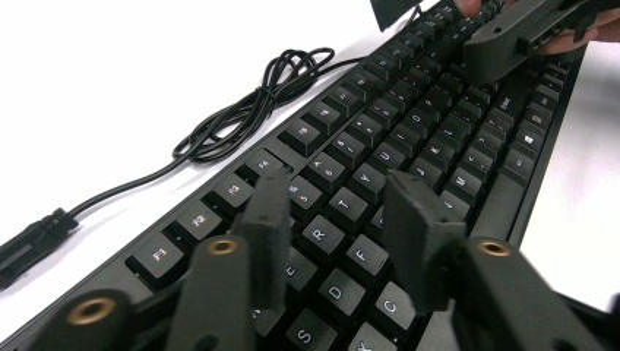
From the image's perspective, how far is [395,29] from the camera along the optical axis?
0.271 meters

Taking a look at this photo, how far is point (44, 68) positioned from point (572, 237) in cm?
32.3

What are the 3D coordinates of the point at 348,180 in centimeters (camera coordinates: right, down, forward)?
(1.8, 0.2, 15.0)

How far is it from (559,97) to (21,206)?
0.323 m

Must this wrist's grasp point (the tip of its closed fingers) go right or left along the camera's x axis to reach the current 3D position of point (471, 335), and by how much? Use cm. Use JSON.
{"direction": "right", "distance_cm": 2.3}

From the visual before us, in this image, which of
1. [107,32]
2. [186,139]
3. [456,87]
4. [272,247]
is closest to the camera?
[272,247]

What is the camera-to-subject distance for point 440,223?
7.3cm

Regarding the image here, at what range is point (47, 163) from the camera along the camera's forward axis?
0.157 m

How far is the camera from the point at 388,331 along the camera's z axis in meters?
0.115

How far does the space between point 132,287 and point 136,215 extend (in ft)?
0.145

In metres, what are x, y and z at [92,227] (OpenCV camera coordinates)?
(-0.097, 0.023, 0.141)

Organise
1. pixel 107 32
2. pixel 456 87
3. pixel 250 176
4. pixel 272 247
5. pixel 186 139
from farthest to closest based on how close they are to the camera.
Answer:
pixel 107 32, pixel 456 87, pixel 186 139, pixel 250 176, pixel 272 247

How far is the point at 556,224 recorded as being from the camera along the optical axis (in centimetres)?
17.3

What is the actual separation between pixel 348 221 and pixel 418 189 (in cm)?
5.3

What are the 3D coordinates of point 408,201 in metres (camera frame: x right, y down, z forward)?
(0.026, 0.007, 0.084)

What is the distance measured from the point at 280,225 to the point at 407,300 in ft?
0.246

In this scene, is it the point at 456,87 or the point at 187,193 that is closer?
the point at 187,193

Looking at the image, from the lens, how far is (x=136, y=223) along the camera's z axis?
144 millimetres

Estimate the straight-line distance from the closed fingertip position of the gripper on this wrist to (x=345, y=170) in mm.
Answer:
40

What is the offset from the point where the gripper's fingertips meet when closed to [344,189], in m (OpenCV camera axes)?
(0.006, -0.001, 0.031)

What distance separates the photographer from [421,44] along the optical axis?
0.232 metres

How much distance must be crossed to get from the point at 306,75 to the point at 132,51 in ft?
0.401

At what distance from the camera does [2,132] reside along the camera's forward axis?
16.4cm

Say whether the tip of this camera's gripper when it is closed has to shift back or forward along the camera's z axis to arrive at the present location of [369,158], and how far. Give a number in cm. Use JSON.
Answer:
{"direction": "forward", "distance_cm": 4.7}

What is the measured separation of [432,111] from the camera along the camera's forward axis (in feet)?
0.614

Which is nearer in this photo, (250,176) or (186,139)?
(250,176)
